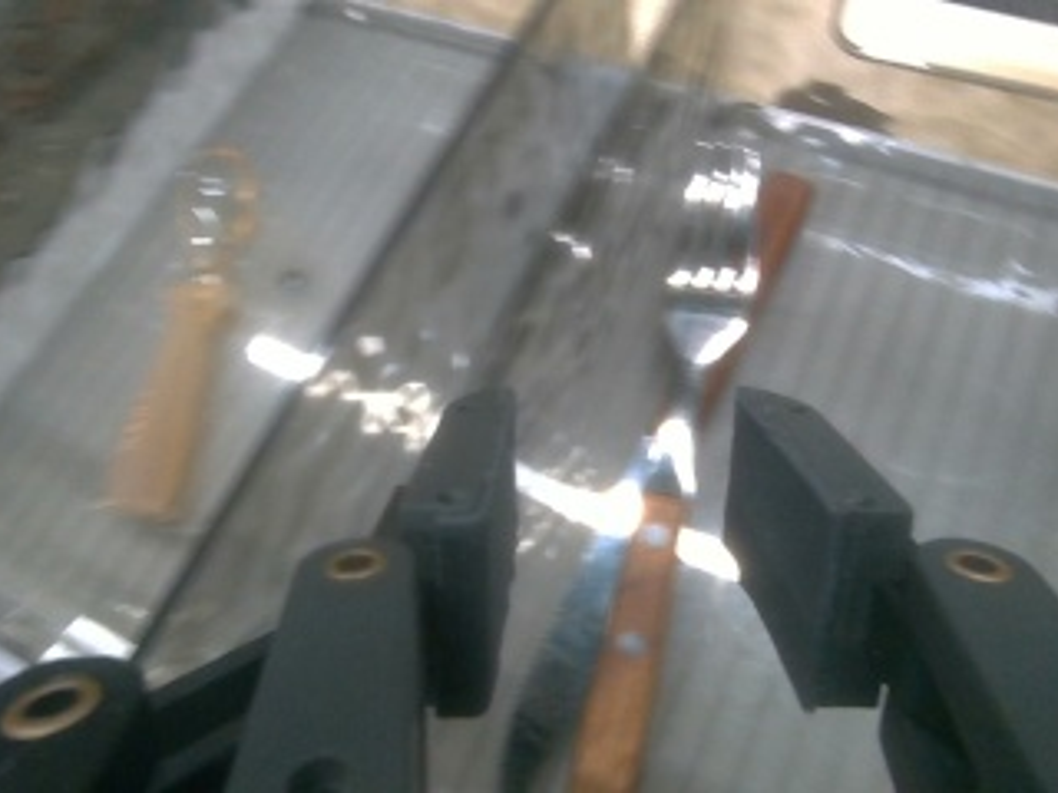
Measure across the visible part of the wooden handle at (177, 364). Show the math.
True size ≈ 8.0 cm
Edge pixels: (139, 518), (198, 281)
Size in pixels = √((198 - 139)² + (518 - 281)²) = 244 px
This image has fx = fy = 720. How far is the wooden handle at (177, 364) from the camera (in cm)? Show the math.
Depth = focal length · true size / size in pixels = 720 · 8.0 / 244 = 23.6 cm
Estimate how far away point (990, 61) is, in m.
0.21
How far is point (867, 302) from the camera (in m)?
0.22
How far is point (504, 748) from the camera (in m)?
0.18
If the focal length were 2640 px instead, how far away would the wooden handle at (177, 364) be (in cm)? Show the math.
Depth = focal length · true size / size in pixels = 2640 · 8.0 / 244 = 86.6 cm
